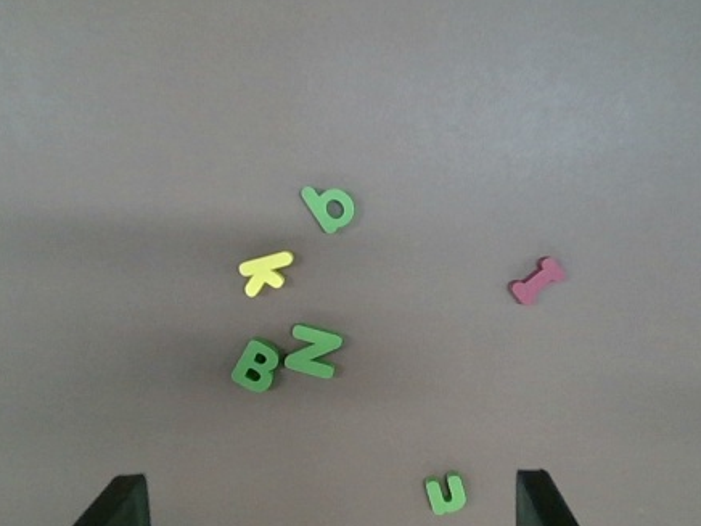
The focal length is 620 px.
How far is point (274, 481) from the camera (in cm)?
41.1
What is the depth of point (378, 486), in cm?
41.0
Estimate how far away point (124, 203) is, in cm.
38.8
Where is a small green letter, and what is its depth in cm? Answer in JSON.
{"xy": [254, 369], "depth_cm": 39.4}
